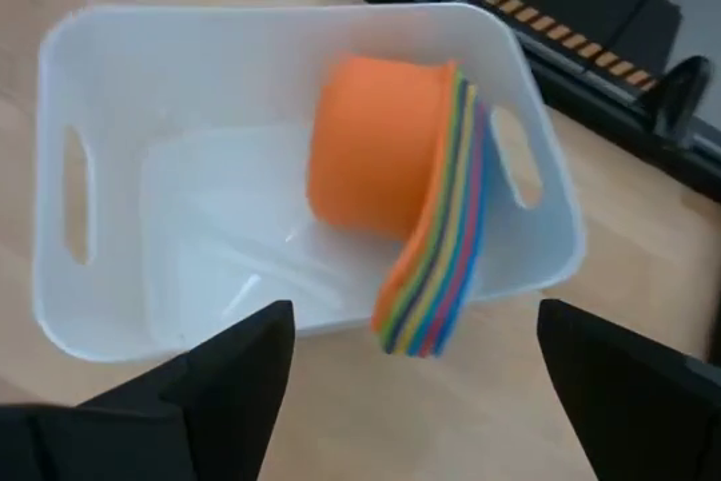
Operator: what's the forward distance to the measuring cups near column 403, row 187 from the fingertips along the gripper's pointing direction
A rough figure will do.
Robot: Roughly 0.08 metres
